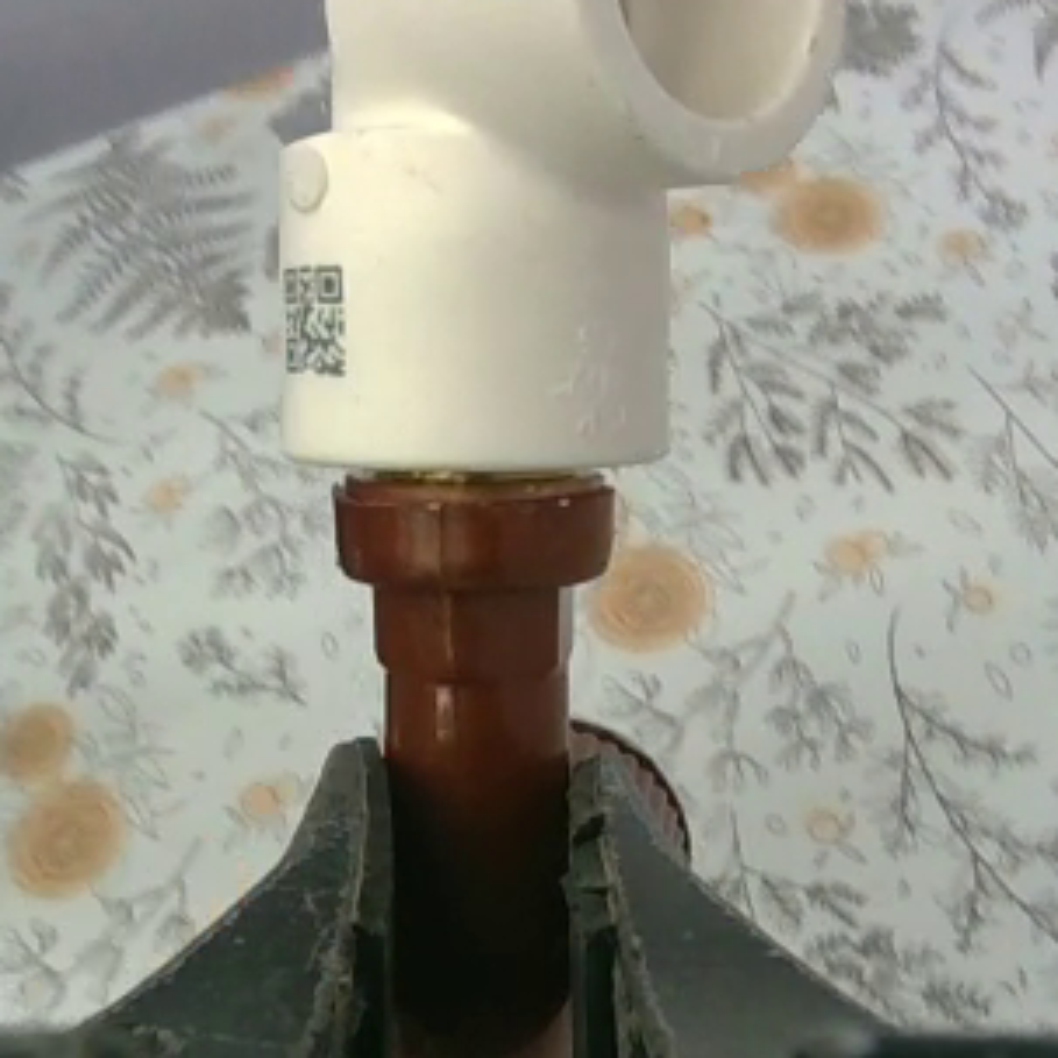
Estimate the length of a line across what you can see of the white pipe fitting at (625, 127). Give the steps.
Actual size ≈ 4.1 cm
Edge pixels: (333, 127), (808, 127)
Apparent size = 808 − 333 = 475 px
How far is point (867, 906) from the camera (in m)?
0.376
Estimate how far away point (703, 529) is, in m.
0.454
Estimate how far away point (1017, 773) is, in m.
0.388
